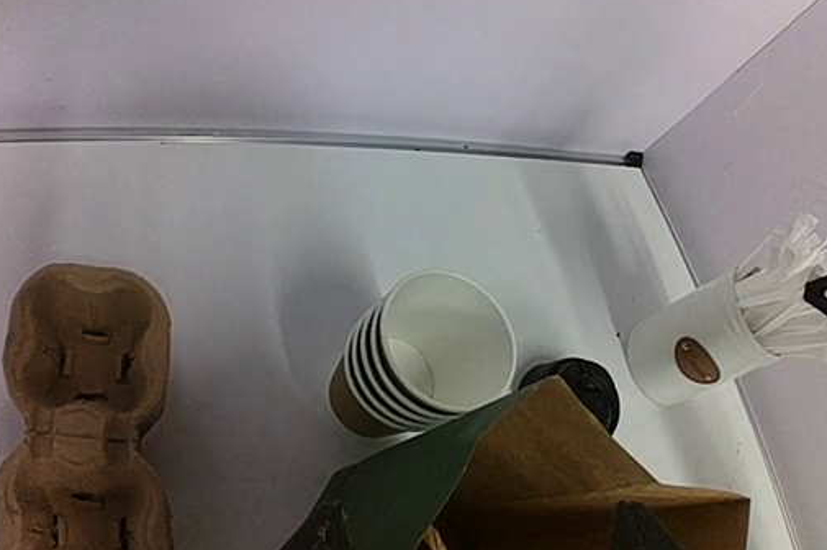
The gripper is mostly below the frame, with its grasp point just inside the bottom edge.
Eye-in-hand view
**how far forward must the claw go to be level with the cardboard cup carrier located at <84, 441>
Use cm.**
10.8 centimeters

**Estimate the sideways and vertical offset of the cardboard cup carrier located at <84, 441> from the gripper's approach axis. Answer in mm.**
222 millimeters to the left and 113 millimeters down

